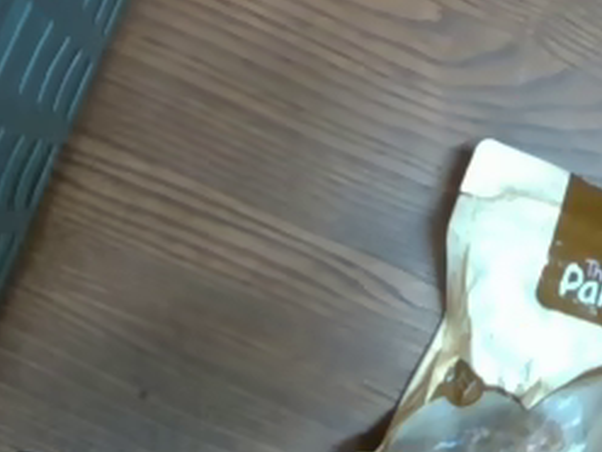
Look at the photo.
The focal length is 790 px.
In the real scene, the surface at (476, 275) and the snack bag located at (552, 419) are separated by 69 mm, point to point.
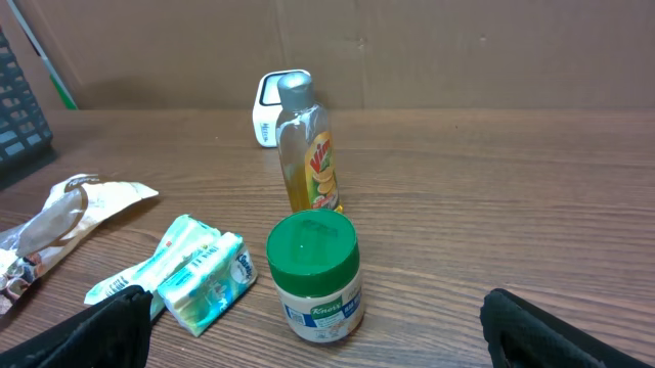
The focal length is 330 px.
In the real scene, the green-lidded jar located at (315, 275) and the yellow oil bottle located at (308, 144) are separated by 131 mm, point to point.
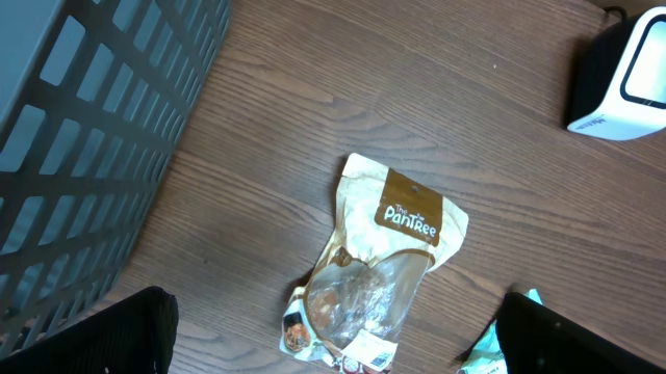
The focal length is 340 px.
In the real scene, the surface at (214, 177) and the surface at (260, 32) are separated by 167 mm, point to point.
